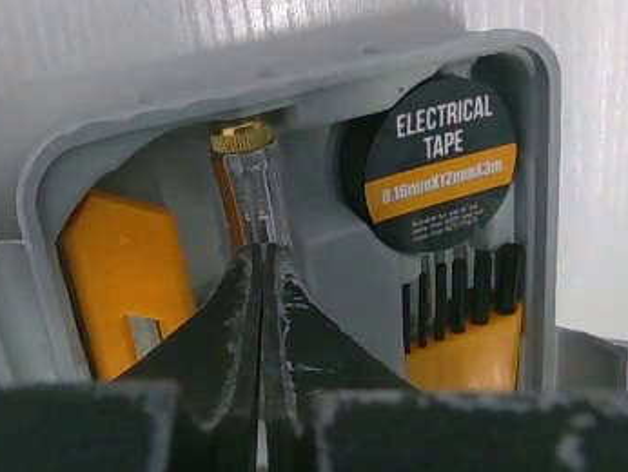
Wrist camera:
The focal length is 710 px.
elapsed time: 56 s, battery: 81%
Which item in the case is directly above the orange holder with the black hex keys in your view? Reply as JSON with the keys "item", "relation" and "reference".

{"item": "roll of electrical tape", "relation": "above", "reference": "orange holder with black hex keys"}

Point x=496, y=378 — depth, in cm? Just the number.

21.9

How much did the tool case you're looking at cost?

Can't tell from the photo

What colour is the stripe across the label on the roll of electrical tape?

Orange

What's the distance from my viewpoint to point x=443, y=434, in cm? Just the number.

3.4

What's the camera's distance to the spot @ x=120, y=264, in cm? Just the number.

15.5

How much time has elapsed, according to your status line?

The elapsed time is 56 s.

